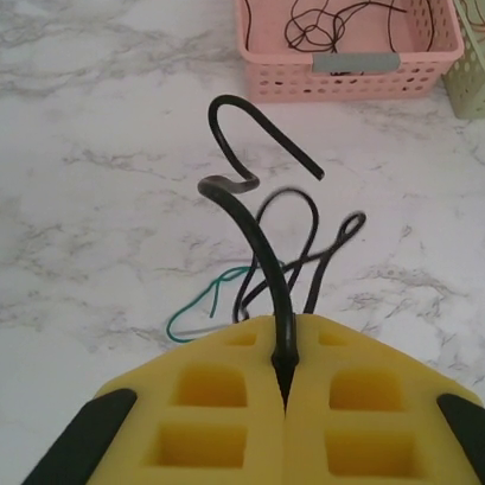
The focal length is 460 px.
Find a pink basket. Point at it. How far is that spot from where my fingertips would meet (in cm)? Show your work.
Where the fingertips would meet: at (287, 344), depth ≈ 9.5 cm
Pink basket: at (364, 70), depth ≈ 42.0 cm
Forward = object depth - fingertip depth = 42.0 - 9.5 = 32.5 cm
Right of the fingertips ≈ 7.4 cm
Down from the fingertips ≈ -14.7 cm
Straight-line distance = sqrt(forward^2 + right^2 + down^2) = sqrt(32.5^2 + 7.4^2 + (-14.7)^2) = 36.4 cm
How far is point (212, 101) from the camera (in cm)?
47.1
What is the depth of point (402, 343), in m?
0.40
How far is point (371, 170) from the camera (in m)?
0.46
